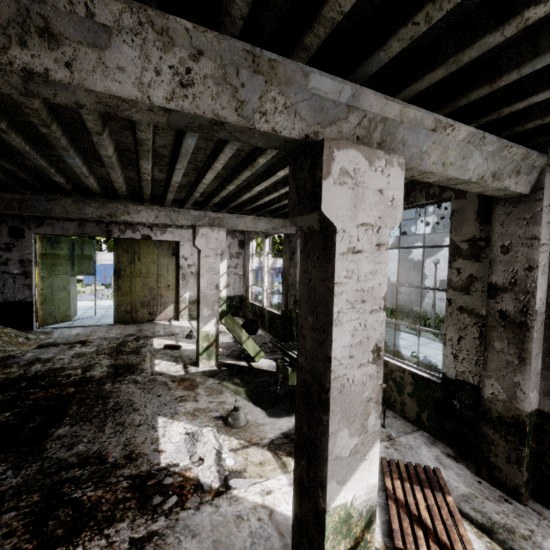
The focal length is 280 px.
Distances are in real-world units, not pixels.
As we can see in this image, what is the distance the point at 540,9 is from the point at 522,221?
2.67m

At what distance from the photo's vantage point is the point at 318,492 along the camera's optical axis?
2.30 meters

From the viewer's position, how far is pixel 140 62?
1548mm

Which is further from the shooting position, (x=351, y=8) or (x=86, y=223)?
(x=86, y=223)

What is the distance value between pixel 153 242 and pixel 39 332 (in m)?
5.60

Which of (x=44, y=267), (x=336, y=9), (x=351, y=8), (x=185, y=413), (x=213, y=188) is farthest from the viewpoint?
(x=44, y=267)

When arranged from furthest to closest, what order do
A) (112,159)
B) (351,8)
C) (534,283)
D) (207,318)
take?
(207,318) > (112,159) > (534,283) > (351,8)

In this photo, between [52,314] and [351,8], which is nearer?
[351,8]

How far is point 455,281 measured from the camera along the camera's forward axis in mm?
4504

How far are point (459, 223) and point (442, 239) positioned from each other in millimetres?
12292

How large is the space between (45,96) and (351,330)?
2514mm

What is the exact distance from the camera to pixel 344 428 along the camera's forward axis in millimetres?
2227

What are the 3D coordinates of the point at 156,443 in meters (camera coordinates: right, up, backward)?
(-1.94, -2.75, -4.51)

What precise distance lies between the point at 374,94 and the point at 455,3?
0.62 metres

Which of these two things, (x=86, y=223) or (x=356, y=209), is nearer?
(x=356, y=209)

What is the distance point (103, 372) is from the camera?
721 centimetres

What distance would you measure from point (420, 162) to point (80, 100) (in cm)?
270

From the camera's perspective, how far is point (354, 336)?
222 centimetres

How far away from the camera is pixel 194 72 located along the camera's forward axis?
1659mm

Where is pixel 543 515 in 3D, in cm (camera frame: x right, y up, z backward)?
(330, -295, -338)

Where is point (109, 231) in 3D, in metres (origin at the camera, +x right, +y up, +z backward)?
(-7.20, 1.89, -11.97)

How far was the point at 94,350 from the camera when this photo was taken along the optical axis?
29.2 feet

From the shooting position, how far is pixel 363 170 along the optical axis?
2162 mm
